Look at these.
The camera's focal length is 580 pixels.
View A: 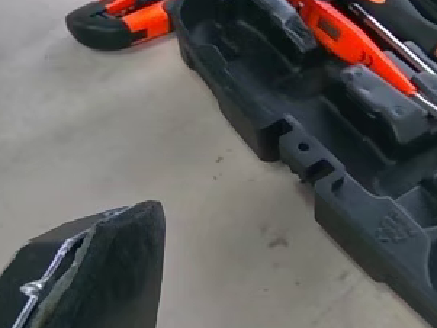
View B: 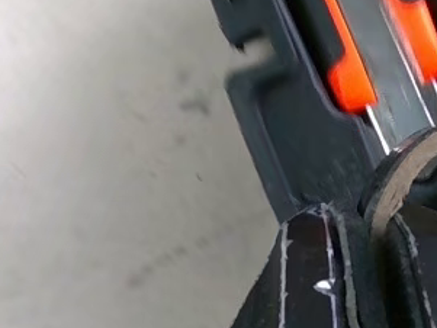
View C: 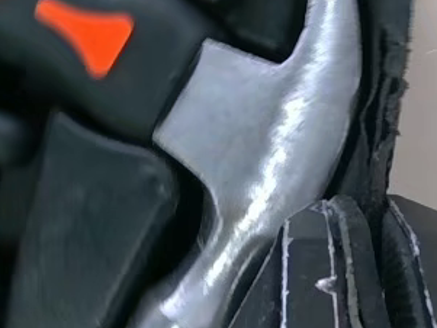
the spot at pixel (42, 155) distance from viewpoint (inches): 4.9
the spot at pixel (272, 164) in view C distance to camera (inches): 4.0
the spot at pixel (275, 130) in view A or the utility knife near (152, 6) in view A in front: spot at pixel (275, 130) in view A
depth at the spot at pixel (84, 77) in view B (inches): 6.7
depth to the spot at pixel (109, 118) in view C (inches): 4.6
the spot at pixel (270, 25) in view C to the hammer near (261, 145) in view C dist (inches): 1.0
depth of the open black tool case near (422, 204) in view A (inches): 9.0
